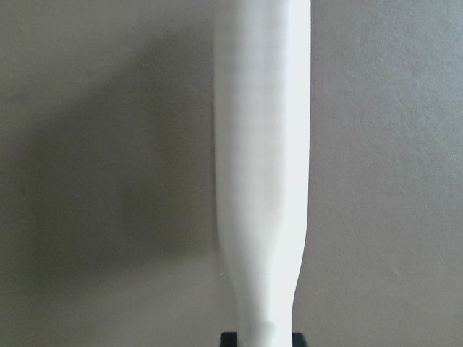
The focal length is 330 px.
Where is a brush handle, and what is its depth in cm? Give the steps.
Pixel: (262, 35)
Opposite edges: (215, 173), (307, 173)
Size in pixels = 307 - 215 = 92 px
Actual size: about 3.0 cm
Depth = focal length * actual size / size in pixels = 330 * 3.0 / 92 = 10.8 cm
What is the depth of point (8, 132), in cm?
20.9
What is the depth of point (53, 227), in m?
0.21
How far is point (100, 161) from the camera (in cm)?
21.1
